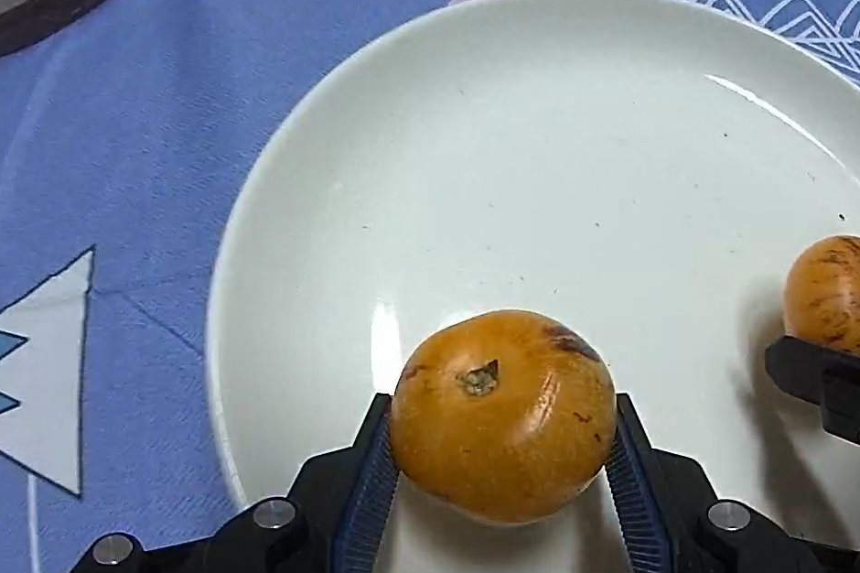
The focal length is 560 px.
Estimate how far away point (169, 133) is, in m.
0.196
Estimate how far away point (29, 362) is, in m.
0.144
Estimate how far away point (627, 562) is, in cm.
12.9
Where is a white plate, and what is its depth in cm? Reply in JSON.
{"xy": [620, 165], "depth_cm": 19.2}
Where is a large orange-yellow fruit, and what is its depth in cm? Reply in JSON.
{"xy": [503, 404], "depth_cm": 9.6}
